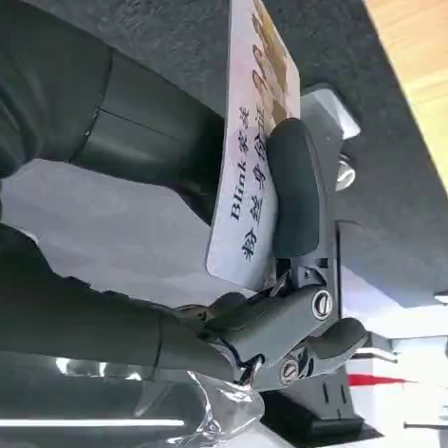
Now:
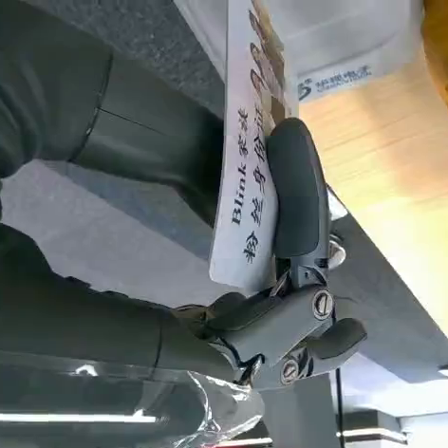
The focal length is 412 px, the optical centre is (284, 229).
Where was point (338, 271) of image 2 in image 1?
[344, 194]
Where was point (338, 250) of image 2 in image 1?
[348, 170]
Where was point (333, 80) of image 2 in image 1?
out of view
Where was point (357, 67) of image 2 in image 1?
out of view
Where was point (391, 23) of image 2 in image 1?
out of view
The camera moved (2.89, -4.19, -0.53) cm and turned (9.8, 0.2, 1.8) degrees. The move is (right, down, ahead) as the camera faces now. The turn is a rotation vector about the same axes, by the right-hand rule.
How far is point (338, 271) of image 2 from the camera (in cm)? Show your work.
Same point in image 1: (344, 194)
Lens distortion: small
Corrected for the turn = (344, 194) rotated by (-9.8, -0.2, -1.8) degrees = (342, 263)
Parallax in y = 263 − 271 = -8 px, too small to triangulate
Depth ≈ 202.7 cm
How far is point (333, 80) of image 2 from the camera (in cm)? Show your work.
Same point in image 1: out of view, so can't triangulate
Depth ≈ 17.9 cm
